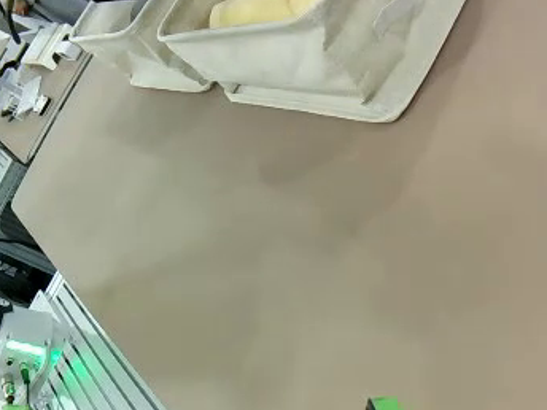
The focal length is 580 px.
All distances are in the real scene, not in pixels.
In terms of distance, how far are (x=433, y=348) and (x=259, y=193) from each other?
256 mm

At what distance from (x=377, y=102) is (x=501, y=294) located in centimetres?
20.1

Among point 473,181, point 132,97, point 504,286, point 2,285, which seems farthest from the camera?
point 2,285

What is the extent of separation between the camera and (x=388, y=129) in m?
0.484

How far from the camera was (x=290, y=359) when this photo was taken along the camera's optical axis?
0.440 m

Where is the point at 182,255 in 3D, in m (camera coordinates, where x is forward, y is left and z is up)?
(0.605, 0.097, -0.053)

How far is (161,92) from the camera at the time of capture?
839 millimetres

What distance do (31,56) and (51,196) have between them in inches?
76.24

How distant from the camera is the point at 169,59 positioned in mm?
702

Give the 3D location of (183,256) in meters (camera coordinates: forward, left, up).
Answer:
(0.605, 0.095, -0.055)

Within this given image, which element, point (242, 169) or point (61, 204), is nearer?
point (242, 169)

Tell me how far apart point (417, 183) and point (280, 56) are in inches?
5.95

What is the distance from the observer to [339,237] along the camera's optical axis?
1.529 feet

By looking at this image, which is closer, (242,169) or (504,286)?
(504,286)

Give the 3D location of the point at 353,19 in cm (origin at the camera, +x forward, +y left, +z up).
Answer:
(42.2, -6.3, 14.2)

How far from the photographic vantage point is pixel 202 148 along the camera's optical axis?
68.0 cm

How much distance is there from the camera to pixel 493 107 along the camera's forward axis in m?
0.418

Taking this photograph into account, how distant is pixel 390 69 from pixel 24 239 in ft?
6.416

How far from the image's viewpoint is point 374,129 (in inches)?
19.49

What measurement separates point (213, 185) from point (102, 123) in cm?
41.6

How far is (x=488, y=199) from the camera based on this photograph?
0.387 meters

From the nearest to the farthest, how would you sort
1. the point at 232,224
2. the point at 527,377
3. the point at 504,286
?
the point at 527,377 < the point at 504,286 < the point at 232,224

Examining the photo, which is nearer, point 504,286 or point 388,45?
point 504,286
